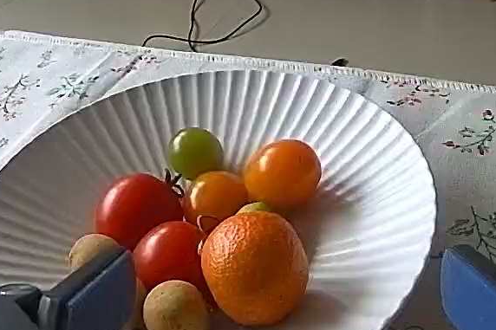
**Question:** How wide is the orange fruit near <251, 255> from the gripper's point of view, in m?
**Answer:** I'd estimate 0.037 m.

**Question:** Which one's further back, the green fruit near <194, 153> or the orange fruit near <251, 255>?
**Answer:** I'd go with the green fruit.

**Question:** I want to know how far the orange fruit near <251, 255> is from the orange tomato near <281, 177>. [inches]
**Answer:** roughly 2.3 in

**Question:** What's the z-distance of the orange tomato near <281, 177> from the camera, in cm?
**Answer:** It's 27.7 cm away.

